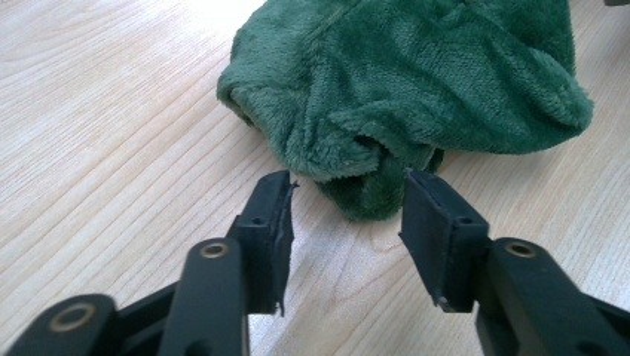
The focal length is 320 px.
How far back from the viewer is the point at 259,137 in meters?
0.165

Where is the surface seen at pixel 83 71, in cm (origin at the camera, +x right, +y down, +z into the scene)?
(-13.5, -6.2, 18.7)

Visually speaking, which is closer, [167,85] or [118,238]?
[118,238]

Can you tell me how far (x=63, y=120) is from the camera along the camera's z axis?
0.173m

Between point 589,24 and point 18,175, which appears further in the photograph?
point 589,24

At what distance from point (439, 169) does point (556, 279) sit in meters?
0.101

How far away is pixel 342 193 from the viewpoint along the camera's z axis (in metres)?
0.133

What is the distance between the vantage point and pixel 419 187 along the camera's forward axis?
0.086m

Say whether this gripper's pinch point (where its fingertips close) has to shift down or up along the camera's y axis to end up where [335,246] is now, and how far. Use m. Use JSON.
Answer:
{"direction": "down", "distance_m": 0.023}

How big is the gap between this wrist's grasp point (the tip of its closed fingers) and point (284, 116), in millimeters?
36

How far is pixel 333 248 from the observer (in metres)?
0.141

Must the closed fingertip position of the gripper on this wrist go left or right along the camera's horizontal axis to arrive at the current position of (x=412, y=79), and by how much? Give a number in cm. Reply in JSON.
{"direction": "right", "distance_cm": 2.5}

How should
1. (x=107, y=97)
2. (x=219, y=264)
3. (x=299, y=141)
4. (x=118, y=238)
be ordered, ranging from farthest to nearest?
(x=107, y=97) > (x=118, y=238) > (x=299, y=141) > (x=219, y=264)

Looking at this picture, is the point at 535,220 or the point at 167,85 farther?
the point at 167,85

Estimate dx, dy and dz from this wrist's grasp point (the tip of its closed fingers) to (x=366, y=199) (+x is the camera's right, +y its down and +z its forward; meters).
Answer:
(0.010, 0.001, 0.013)

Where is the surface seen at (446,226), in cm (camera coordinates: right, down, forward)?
(3.0, 1.1, 7.2)

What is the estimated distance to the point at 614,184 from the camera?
0.152 meters

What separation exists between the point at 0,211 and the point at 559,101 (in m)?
0.245

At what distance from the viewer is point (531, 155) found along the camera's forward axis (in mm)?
158

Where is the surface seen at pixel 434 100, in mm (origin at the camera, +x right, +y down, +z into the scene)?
(41, -27, 112)

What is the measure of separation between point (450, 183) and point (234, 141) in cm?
10.8

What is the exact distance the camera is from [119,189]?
15.6cm

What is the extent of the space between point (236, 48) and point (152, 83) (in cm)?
7.4

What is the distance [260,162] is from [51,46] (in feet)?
0.515

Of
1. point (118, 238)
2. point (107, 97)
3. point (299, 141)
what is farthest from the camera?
point (107, 97)

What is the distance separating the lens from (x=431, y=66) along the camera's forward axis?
0.397 feet

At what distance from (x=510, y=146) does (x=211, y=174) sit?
12.9cm
